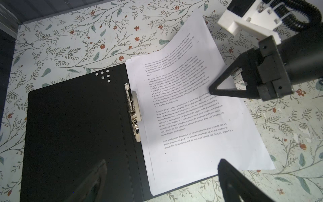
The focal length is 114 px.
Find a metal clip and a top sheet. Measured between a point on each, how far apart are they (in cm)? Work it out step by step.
Metal clip: pixel (134, 112), depth: about 26.4 cm
Top sheet: pixel (192, 57), depth: about 26.7 cm
Gap across the image: about 18.1 cm
Depth gap = 26.7 - 26.4 = 0.3 cm
Total distance = sqrt(gap across the image^2 + depth gap^2) = sqrt(18.1^2 + 0.3^2) = 18.1 cm
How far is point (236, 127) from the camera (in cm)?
23.8
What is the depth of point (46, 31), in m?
0.374
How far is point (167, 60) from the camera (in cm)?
30.9
